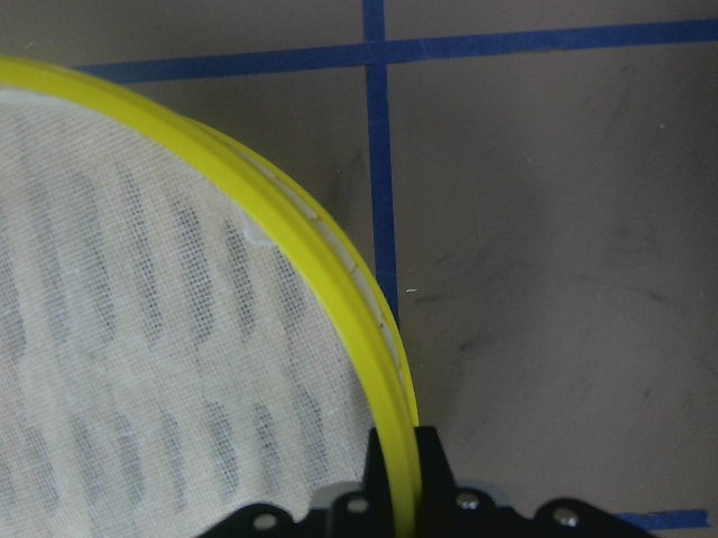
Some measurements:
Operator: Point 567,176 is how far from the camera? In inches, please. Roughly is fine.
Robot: Approximately 10 in.
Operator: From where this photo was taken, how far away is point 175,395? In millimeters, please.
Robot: Approximately 162 mm.
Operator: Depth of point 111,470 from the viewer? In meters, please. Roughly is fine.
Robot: Approximately 0.17 m.
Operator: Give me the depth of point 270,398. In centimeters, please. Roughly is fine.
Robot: Approximately 16 cm.
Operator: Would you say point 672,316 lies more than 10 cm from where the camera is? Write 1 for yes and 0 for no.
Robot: 1
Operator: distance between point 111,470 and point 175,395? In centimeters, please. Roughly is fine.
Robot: Approximately 3 cm.
